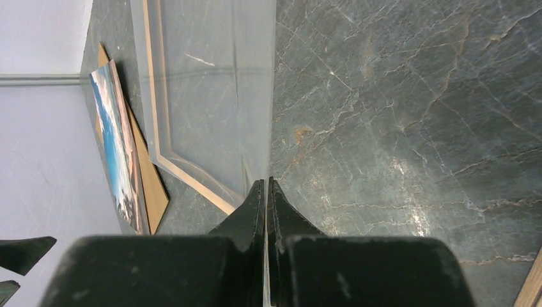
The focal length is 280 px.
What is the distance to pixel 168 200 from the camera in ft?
1.535

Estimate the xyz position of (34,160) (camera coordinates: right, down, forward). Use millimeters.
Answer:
(-709, 19, 825)

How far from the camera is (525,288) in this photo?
0.133 metres

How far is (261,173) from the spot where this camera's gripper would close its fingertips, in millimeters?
121

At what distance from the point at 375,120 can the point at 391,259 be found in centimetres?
15.5

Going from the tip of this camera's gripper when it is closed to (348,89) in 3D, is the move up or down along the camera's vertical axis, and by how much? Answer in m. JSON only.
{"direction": "up", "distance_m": 0.060}

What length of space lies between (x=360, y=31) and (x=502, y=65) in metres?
0.076

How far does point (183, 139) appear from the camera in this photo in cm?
38.4

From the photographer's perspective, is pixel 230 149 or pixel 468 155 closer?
pixel 468 155

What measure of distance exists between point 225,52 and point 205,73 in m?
0.045

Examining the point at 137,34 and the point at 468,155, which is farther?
the point at 137,34

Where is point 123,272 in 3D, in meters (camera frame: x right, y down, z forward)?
(-0.017, 0.013, 0.031)

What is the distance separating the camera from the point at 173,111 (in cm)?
39.4

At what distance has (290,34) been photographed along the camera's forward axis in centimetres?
21.1

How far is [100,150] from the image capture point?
0.872 metres

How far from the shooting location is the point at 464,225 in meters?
0.148

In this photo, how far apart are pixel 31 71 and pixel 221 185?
2.899ft

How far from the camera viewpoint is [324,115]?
0.202 m

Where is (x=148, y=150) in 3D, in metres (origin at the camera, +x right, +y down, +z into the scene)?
(-0.221, -0.007, 0.502)

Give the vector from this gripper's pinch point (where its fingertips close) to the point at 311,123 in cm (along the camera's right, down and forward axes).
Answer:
(3.4, -4.0, 6.3)

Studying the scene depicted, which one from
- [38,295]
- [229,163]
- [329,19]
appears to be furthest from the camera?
[38,295]

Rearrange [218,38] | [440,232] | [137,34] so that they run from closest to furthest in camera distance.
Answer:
[440,232] → [218,38] → [137,34]

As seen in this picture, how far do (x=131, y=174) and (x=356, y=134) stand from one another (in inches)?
22.29

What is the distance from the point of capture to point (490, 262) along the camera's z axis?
14.2 cm

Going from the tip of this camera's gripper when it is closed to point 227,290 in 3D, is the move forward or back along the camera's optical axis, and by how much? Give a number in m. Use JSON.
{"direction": "back", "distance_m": 0.113}

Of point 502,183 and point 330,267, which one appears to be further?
point 502,183

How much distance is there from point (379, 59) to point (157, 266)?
0.170m
